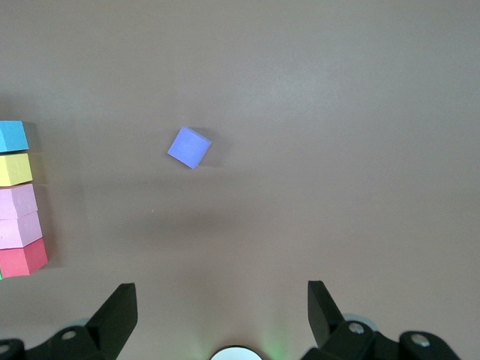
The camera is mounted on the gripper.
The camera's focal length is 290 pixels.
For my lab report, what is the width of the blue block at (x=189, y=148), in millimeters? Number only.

61

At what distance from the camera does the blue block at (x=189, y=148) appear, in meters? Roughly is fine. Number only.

0.56

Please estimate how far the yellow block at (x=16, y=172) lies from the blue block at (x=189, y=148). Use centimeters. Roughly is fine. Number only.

36

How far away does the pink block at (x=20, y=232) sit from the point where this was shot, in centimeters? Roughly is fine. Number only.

59

